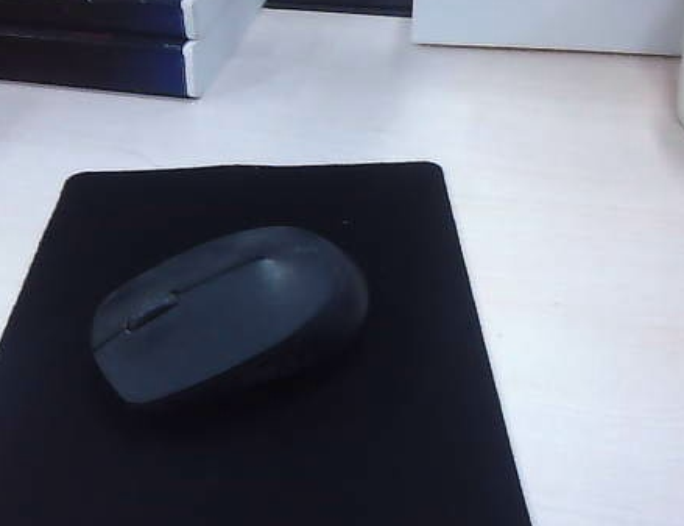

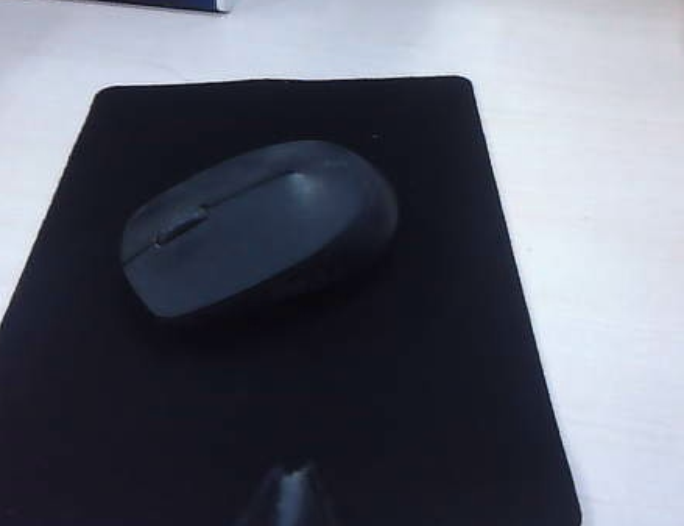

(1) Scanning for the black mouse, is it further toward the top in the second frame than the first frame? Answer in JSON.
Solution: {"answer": "yes"}
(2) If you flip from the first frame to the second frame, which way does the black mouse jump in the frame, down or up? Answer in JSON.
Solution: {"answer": "up"}
